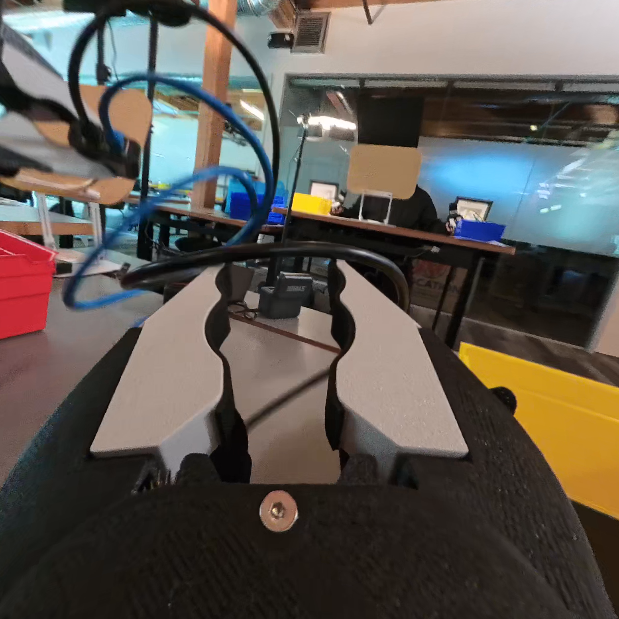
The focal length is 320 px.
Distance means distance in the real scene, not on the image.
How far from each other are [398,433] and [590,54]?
4.354m

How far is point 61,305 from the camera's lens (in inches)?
18.09

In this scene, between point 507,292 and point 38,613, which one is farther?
point 507,292

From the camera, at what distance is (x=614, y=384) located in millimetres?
2719

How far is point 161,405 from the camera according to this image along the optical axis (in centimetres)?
7.0

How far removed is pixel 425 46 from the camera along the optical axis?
3211 mm

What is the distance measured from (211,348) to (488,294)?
414.4 centimetres

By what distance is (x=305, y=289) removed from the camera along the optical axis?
0.585m

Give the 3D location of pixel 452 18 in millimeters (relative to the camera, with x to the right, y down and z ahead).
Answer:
(1384, -2855, 3081)

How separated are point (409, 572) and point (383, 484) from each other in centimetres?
2.3

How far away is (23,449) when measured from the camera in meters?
0.226

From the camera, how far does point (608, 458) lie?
0.299m

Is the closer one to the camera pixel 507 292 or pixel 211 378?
pixel 211 378

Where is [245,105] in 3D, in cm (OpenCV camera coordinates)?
(-89.3, -283.7, 418.4)

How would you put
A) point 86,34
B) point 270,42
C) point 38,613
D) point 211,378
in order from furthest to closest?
point 270,42 > point 86,34 > point 211,378 > point 38,613

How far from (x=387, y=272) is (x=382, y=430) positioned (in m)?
0.103

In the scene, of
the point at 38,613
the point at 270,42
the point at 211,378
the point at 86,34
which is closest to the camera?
the point at 38,613

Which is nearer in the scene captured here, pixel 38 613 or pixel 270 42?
pixel 38 613

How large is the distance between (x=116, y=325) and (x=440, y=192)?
3.783 m

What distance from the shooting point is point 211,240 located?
2724 mm

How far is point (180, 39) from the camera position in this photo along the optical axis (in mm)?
3805

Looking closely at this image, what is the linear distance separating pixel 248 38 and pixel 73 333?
466.0 cm

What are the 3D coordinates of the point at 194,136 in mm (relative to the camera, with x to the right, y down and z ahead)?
(-1695, -2540, 4390)
